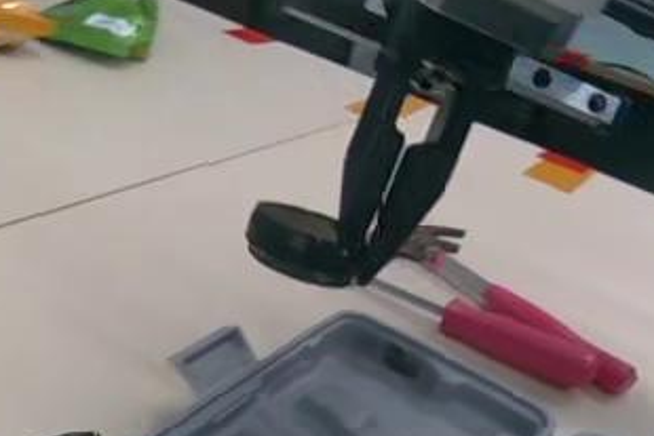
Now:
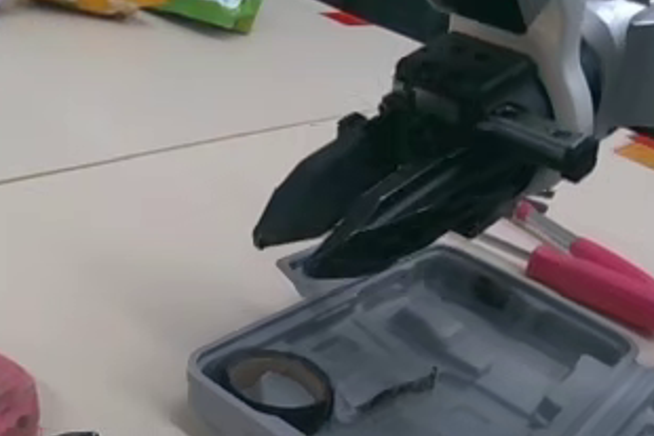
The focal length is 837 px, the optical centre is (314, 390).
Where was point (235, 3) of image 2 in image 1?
[129, 30]
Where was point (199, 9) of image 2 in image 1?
[91, 38]
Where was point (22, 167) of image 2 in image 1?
out of view
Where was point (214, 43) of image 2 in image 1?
[109, 73]
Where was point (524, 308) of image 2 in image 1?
[437, 379]
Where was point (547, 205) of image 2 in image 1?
[458, 246]
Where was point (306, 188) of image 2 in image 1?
moved
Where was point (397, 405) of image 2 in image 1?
out of view
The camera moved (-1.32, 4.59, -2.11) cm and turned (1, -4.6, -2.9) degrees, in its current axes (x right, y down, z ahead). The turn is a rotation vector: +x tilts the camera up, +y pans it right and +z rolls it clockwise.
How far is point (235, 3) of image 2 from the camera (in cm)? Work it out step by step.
Match in image 1: (129, 30)
Lens distortion: small
With the camera's turn undone = (129, 30) rotated by (-1, 4.6, 2.9) degrees = (217, 45)
Disparity in y = 45 − 3 = 42 px
Pixels from centre = 45 − 390 = -345 px
Depth = (focal length × move down − pixels from centre × move ahead) ÷ disparity = (837 × 4.59 − (-345) × (-2.11)) ÷ 42 = (3841.83 − 727.95) ÷ 42 = 3113.88 ÷ 42 = 74.1 cm
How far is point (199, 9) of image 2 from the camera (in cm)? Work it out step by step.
Match in image 1: (91, 38)
Lens distortion: small
With the camera's turn undone = (91, 38) rotated by (-1, 4.6, 2.9) degrees = (180, 52)
Disparity in y = 52 − 9 = 43 px
Pixels from centre = 52 − 390 = -338 px
Depth = (focal length × move down − pixels from centre × move ahead) ÷ disparity = (837 × 4.59 − (-338) × (-2.11)) ÷ 43 = (3841.83 − 713.18) ÷ 43 = 3128.65 ÷ 43 = 72.8 cm
